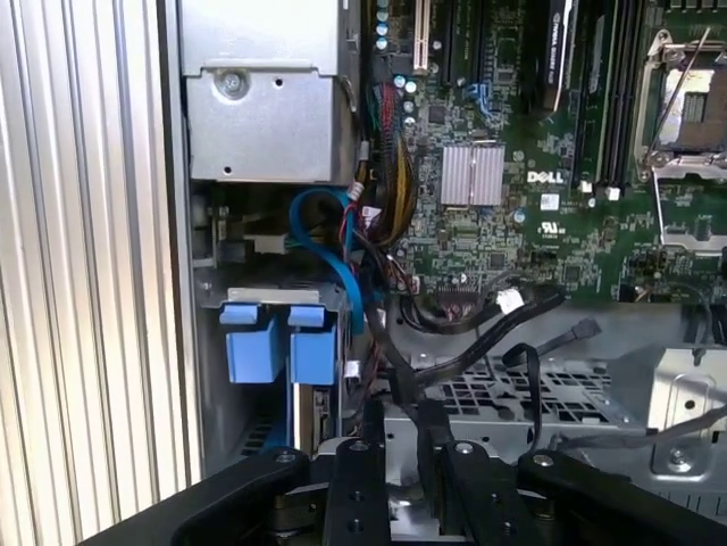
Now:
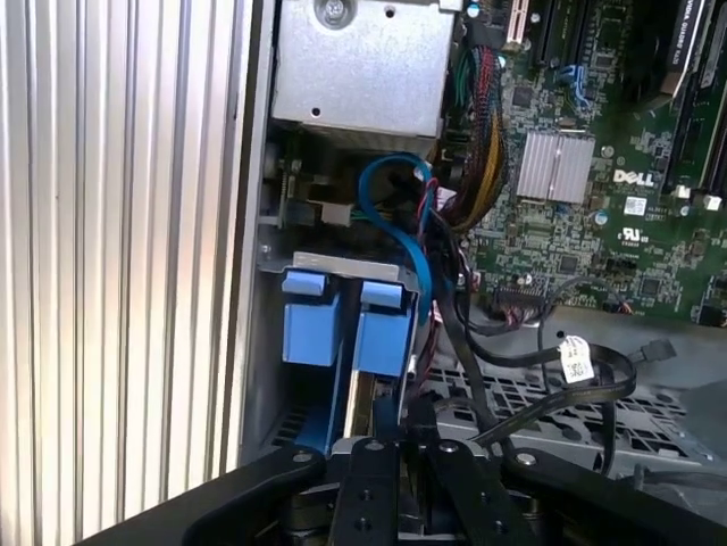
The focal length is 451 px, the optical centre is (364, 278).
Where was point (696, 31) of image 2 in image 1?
[564, 54]
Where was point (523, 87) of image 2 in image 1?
[436, 105]
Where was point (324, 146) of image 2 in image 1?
[249, 188]
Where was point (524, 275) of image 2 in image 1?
[458, 275]
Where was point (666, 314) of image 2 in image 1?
[589, 295]
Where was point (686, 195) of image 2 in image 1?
[588, 189]
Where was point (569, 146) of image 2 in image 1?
[482, 155]
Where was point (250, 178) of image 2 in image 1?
[178, 231]
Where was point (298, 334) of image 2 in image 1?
[240, 358]
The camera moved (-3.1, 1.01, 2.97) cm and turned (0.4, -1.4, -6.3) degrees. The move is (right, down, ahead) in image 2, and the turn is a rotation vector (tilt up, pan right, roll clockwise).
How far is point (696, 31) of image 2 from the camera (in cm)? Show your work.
Match in image 1: (564, 54)
Lens distortion: small
Without the rotation = (564, 54) rotated by (-0.4, 1.4, 6.3) degrees = (600, 79)
Parallax in x = 600 − 696 = -96 px
Pixels from centre = 600 − 364 = 236 px
Depth = (focal length × move right − pixels from centre × move ahead) / parallax = (451 × (-3.1) − 236 × 2.97) / (-96) = (-1398.1 − 700.92) / (-96) = -2099.02 / (-96) = 21.9 cm
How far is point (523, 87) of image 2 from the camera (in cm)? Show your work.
Match in image 1: (436, 105)
Lens distortion: small
Without the rotation = (436, 105) rotated by (-0.4, 1.4, 6.3) degrees = (466, 117)
Parallax in x = 466 − 523 = -57 px
Pixels from centre = 466 − 364 = 102 px
Depth = (focal length × move right − pixels from centre × move ahead) / parallax = (451 × (-3.1) − 102 × 2.97) / (-57) = (-1398.1 − 302.94) / (-57) = -1701.04 / (-57) = 29.8 cm
